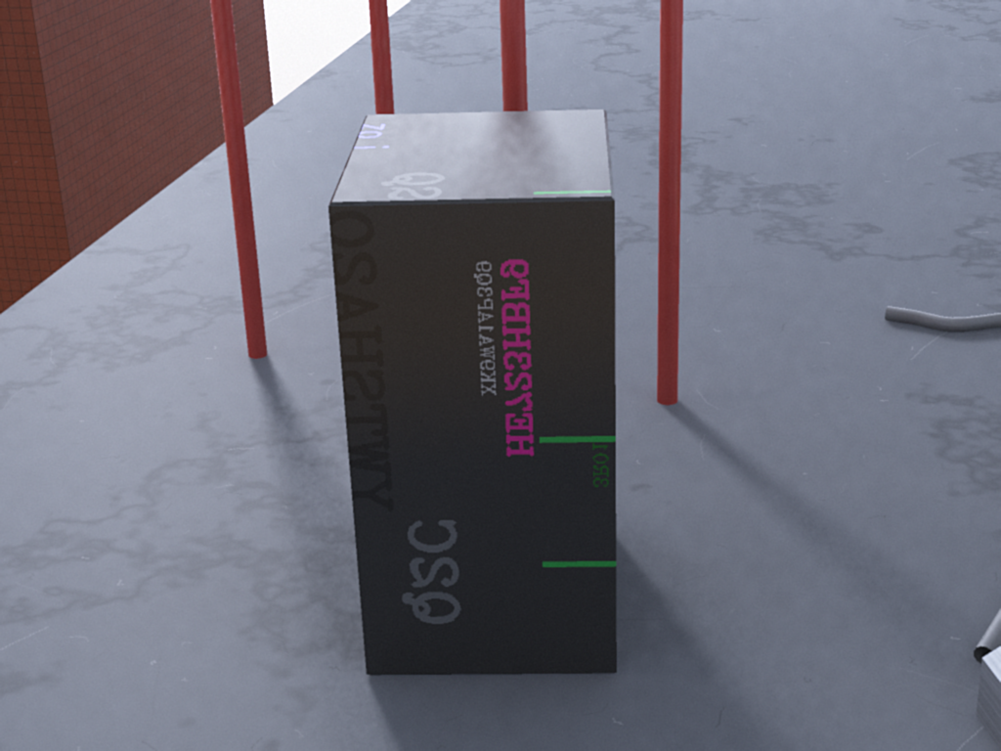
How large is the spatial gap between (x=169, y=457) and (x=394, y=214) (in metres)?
0.20

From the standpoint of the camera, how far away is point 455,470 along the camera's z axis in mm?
386

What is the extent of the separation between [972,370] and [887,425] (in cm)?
5.7

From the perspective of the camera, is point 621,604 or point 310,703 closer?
point 310,703

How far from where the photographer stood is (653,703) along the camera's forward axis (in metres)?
0.40

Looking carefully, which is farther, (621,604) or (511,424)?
(621,604)

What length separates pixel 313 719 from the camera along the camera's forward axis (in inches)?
15.59

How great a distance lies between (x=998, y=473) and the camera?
49.9 cm

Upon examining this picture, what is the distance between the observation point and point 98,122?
158.2 cm

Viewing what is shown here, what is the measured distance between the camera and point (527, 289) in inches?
14.39

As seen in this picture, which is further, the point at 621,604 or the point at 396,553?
the point at 621,604

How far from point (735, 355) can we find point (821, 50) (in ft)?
1.58

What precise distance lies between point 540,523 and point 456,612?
0.03 m

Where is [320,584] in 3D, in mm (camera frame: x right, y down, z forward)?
(-51, 59, 453)

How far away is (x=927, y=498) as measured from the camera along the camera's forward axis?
1.595 ft

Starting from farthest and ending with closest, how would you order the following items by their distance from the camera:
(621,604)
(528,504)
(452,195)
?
(621,604) → (528,504) → (452,195)

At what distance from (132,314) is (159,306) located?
0.040 ft

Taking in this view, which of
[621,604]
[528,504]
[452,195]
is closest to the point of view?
[452,195]

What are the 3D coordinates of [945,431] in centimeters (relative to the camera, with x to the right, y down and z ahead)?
(14.6, 1.8, 52.6)

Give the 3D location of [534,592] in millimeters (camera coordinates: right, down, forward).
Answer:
(8, 54, 399)

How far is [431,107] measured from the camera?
36.12 inches

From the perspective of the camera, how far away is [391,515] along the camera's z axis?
1.284 feet

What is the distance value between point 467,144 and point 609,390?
0.239 ft
